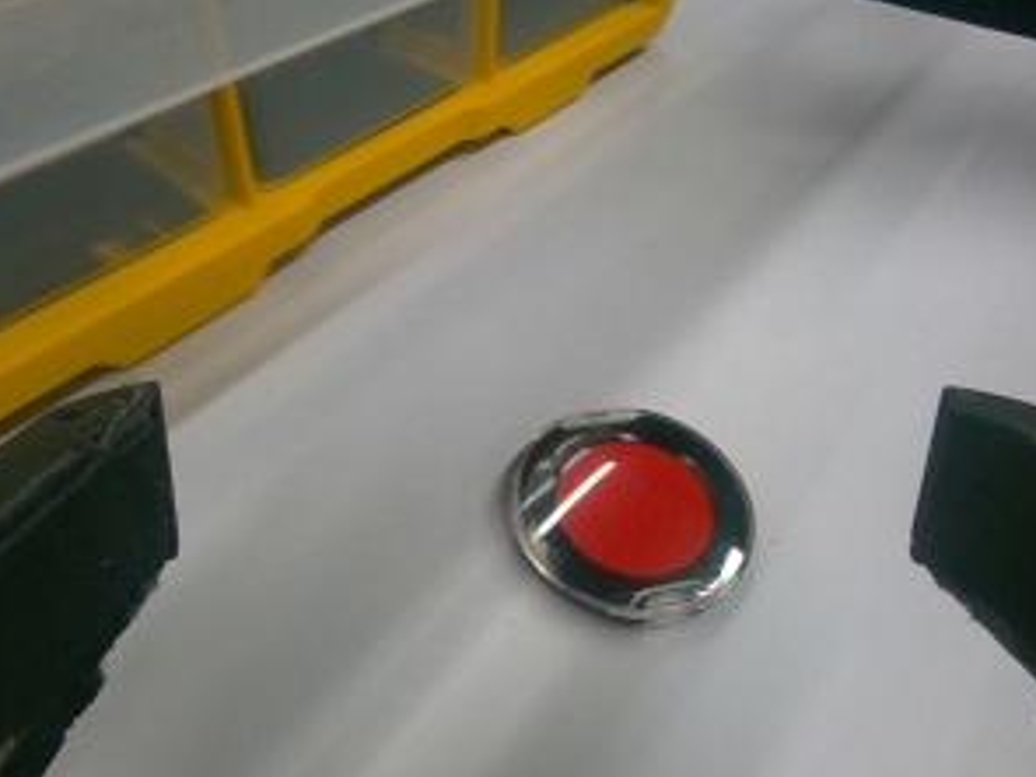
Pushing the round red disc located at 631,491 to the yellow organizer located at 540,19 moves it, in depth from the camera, farther
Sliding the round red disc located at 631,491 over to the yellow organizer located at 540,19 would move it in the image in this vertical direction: up.
